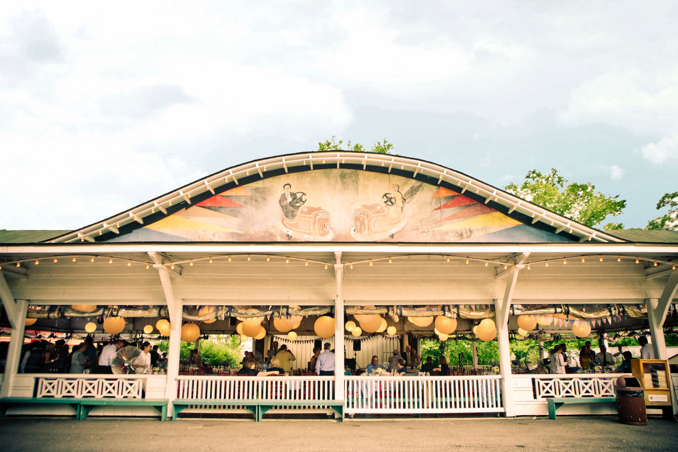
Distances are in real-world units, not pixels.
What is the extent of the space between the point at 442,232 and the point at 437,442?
4.67 metres

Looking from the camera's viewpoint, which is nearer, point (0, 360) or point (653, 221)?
point (0, 360)

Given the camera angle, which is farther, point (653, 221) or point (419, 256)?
point (653, 221)

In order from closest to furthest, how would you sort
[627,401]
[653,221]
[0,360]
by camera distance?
[627,401]
[0,360]
[653,221]

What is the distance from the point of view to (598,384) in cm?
991

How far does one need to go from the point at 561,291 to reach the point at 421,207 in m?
4.10

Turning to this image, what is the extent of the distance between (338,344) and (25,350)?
479 inches

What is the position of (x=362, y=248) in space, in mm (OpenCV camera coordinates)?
(486, 456, 8602)

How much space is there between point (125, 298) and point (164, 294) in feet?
3.48

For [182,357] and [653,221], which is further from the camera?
[653,221]

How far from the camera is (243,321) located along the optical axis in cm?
1062

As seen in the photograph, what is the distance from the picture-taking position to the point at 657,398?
30.6 ft

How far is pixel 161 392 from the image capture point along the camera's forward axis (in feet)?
32.5

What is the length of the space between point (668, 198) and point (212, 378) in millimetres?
37325

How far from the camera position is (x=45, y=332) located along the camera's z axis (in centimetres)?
1814

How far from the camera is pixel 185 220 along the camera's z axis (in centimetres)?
1033

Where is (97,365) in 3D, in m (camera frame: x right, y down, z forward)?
(-6.82, 3.93, 11.98)

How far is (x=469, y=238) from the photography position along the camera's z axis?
10.2 meters

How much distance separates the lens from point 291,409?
32.2 ft

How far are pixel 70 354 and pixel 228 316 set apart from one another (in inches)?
200

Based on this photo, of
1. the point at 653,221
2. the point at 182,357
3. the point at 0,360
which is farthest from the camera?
the point at 653,221

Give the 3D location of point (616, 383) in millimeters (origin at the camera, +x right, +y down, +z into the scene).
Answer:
(6261, 3555, 9562)

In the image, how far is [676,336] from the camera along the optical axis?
28.0 meters
